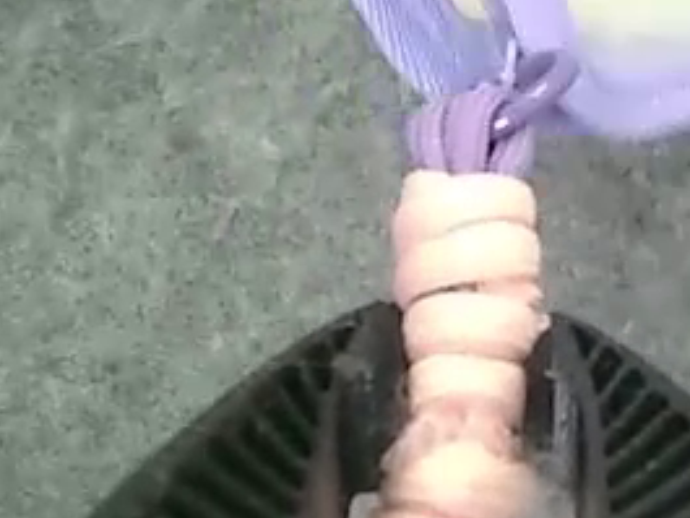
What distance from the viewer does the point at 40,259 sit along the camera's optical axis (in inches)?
10.21

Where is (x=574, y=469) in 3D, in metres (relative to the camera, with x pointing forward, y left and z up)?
(0.116, -0.023, -0.021)

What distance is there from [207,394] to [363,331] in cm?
13.7

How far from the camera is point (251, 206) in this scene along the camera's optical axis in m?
0.267

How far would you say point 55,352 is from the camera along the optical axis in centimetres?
25.9

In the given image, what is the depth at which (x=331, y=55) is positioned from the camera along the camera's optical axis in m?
0.270

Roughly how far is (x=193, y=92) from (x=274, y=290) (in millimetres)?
47

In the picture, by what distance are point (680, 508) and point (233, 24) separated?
0.190 m

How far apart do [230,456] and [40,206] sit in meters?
0.161

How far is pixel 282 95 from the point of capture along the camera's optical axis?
10.56 inches

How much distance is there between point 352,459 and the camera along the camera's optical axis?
12.3cm

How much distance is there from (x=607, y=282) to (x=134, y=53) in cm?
12.1

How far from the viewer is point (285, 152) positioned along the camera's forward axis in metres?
0.268

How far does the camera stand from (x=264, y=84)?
0.267 m

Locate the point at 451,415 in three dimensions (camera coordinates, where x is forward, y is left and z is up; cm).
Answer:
(12.9, -1.2, -1.7)

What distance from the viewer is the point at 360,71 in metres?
0.272

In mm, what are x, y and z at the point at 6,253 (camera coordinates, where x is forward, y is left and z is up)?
(258, 68, 2)

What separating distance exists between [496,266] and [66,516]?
0.152m
